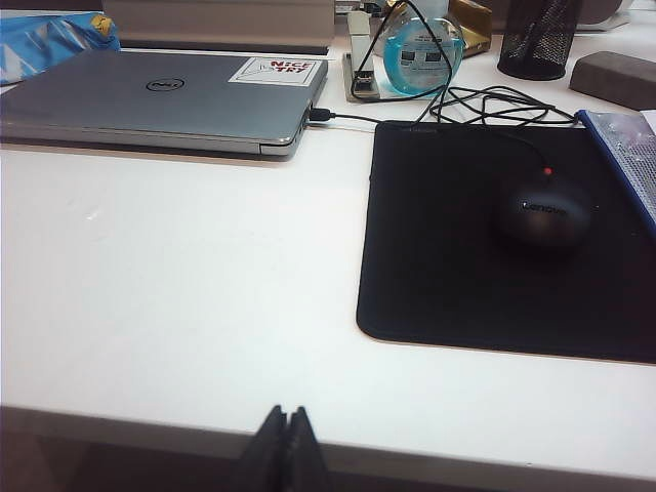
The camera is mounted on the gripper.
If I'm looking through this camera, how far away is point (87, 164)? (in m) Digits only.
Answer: 0.412
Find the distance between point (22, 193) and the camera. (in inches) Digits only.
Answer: 14.8
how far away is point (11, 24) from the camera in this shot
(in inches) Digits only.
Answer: 25.0
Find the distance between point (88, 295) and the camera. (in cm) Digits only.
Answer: 28.4
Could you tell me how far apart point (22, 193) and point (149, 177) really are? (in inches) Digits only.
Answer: 3.9
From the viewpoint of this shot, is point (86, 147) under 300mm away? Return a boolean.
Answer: False
